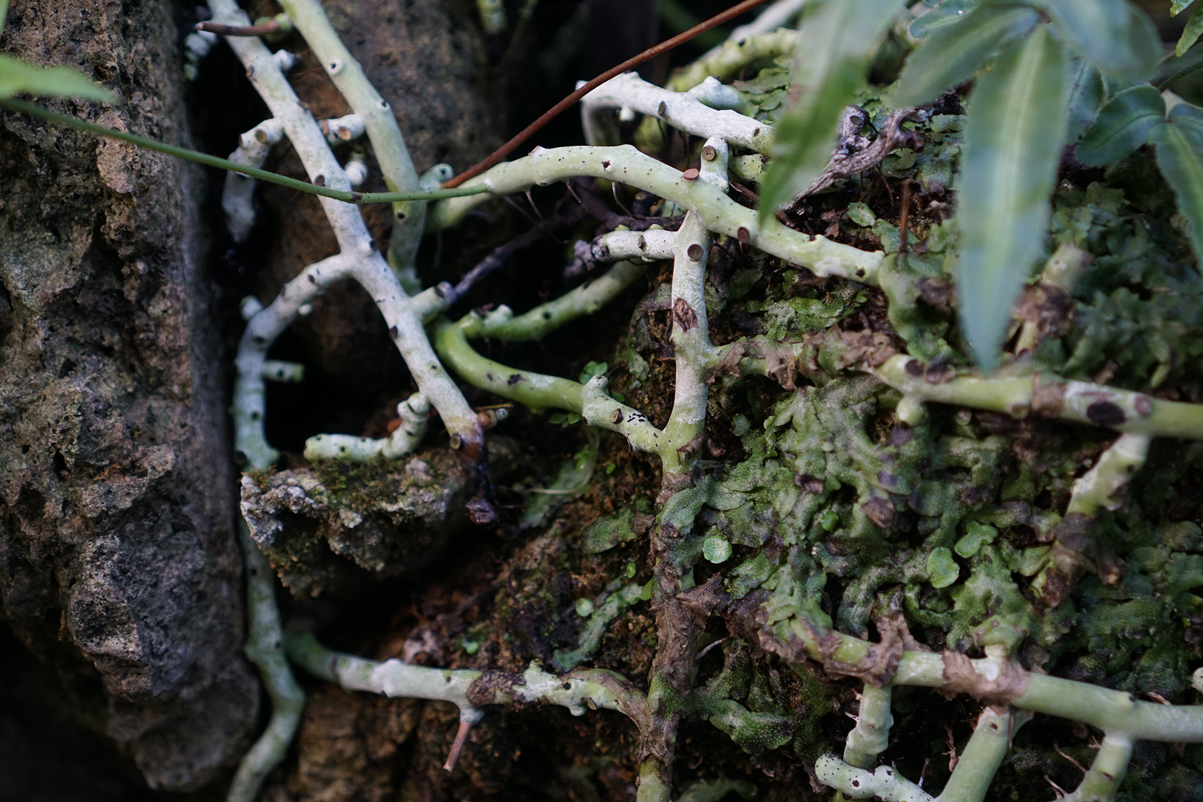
the thin green stem located at 500,373 depth from viewpoint: 0.191 m
true width of the thin green stem located at 500,373: 0.006 m
the small green leaflet located at 1007,182 real-world length: 0.043 m
